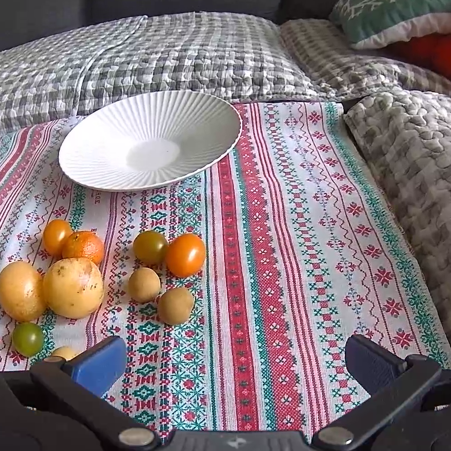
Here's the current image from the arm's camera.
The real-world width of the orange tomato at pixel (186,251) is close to 0.036 metres.
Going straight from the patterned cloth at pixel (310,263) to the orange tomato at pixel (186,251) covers 0.103 metres.
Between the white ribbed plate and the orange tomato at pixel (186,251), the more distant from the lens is the white ribbed plate.
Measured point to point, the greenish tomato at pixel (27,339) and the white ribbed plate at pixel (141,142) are 0.281 metres apart.
